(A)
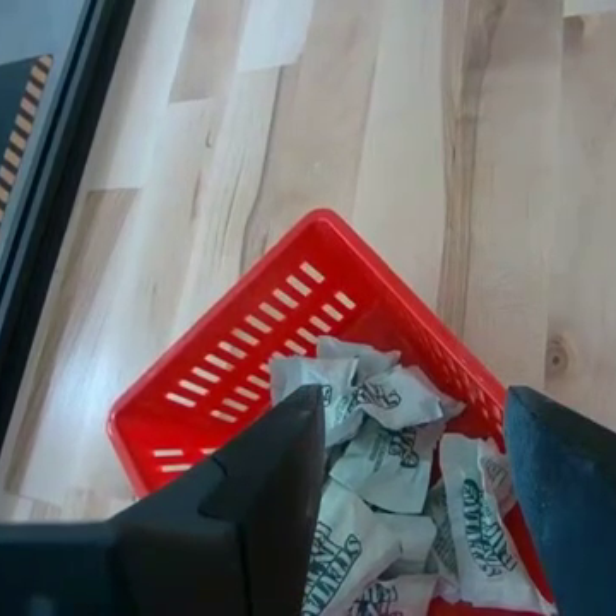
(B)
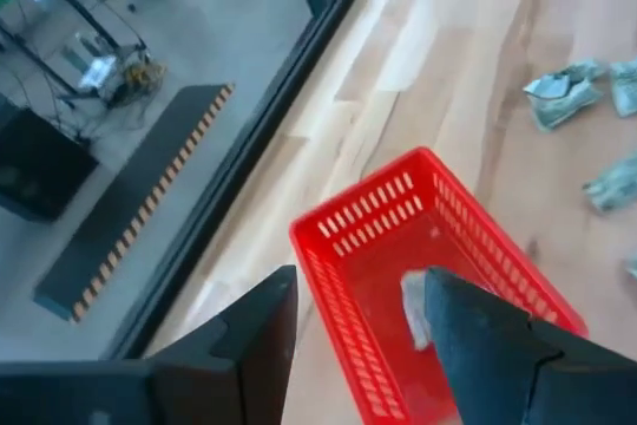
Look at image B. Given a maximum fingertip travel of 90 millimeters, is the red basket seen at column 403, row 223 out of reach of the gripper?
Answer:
yep
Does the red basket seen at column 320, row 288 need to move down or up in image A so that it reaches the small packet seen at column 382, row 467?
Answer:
down
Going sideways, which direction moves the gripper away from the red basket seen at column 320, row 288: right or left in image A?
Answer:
right
